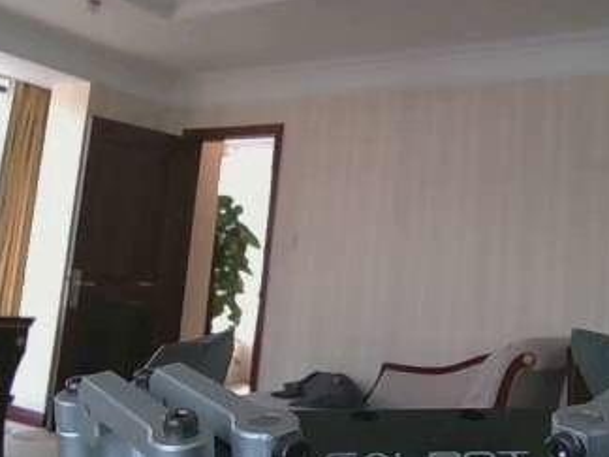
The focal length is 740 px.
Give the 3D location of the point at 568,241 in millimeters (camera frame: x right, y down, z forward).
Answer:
(1355, 69, 3718)

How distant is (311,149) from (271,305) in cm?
102.8

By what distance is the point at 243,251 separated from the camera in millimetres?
5298

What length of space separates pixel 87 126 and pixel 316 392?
7.488ft

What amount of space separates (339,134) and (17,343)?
90.32 inches

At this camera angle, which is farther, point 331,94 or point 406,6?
point 331,94

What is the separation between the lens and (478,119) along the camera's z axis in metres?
4.09

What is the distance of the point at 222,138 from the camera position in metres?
5.26

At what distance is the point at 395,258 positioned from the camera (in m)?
4.31

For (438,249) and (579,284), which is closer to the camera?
(579,284)

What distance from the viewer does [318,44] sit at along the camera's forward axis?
173.20 inches

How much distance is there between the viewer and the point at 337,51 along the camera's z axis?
4485mm

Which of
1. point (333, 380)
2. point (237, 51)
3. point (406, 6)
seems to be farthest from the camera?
point (237, 51)

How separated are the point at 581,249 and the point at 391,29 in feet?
5.09

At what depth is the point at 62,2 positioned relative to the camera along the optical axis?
414.9cm

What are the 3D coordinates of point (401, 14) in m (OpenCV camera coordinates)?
(0.502, -1.113, 3.752)

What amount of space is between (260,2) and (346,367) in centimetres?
213.4

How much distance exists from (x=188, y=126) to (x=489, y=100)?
2.35 m

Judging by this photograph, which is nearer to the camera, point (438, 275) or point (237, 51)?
point (438, 275)

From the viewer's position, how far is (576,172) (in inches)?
146.74

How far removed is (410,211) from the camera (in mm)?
4285

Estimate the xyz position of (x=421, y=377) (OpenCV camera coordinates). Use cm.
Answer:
(63.7, 79.8, 401.9)

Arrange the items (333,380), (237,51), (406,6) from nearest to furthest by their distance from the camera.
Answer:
1. (406,6)
2. (333,380)
3. (237,51)
